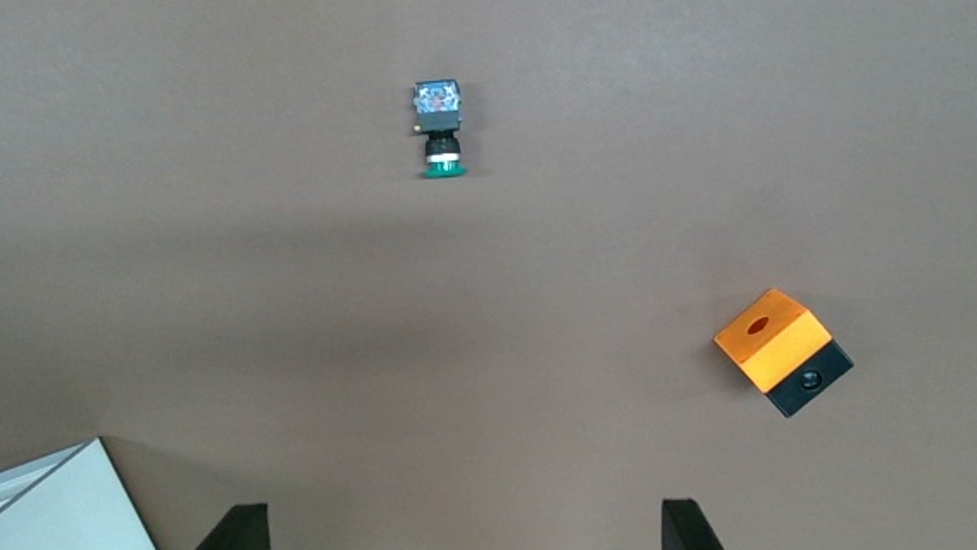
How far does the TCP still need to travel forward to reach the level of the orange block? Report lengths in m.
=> 0.372
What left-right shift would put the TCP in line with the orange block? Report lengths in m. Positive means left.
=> -0.230
